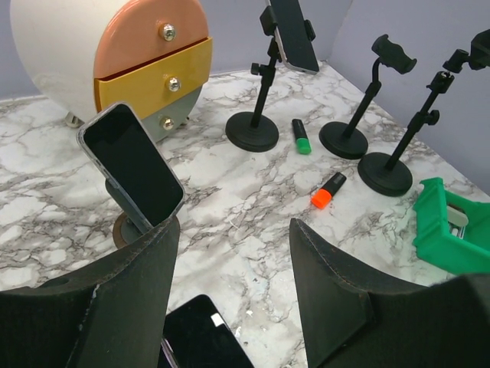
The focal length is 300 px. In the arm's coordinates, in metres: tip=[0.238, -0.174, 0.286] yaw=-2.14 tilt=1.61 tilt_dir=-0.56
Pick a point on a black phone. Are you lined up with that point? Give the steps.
Black phone: at (197, 337)
Spot straight below the gripper: (193, 357)
Gap right in the picture ~ 0.002 m
Gap up in the picture ~ 0.020 m
Picture right, in the arm's axes = (cos(yaw), sin(yaw)) = (cos(-2.14), sin(-2.14)) = (-0.539, -0.842)
Picture up, in the arm's axes = (-sin(yaw), cos(yaw)) = (0.842, -0.539)
Move = gap right * picture right + gap up * picture up = 0.002 * (-0.539, -0.842) + 0.020 * (0.842, -0.539) = (0.016, -0.012) m
Target = tip + move = (0.238, -0.174) + (0.016, -0.012) = (0.254, -0.186) m
Length of the move = sqrt(0.016**2 + (-0.012)**2) = 0.02000 m
Lined up (within 0.02 m)? 0.02000 >= 0.02, so no
